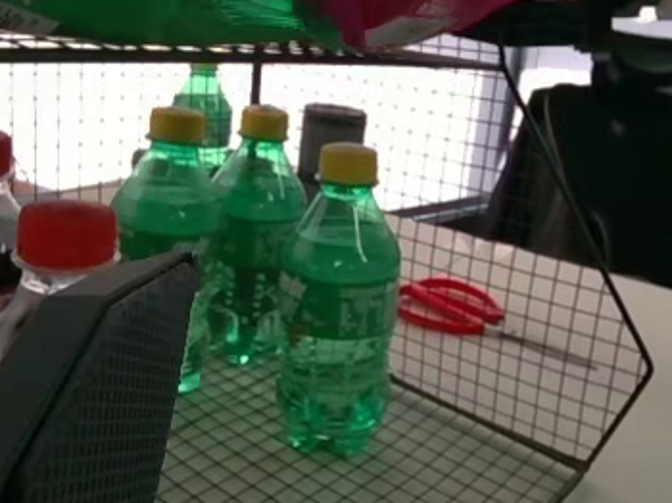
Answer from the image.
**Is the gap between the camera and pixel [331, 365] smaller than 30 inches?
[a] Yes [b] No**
[a] Yes

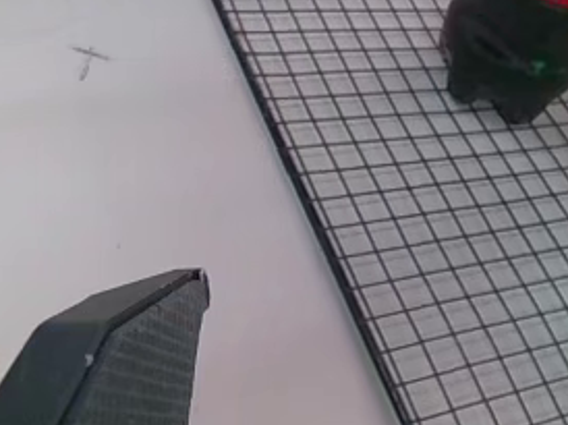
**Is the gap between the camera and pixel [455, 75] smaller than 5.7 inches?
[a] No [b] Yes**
[a] No

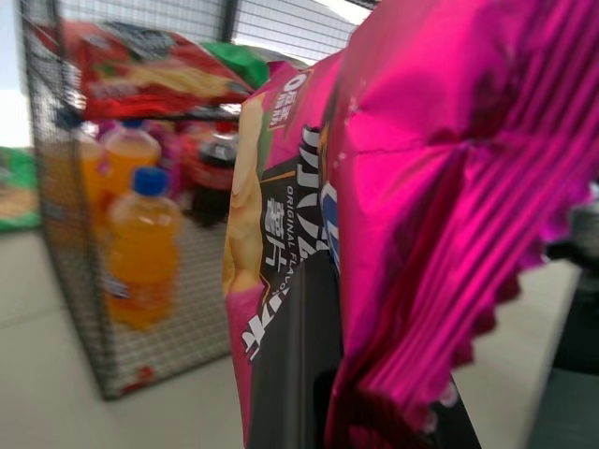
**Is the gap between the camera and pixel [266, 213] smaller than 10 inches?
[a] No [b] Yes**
[b] Yes

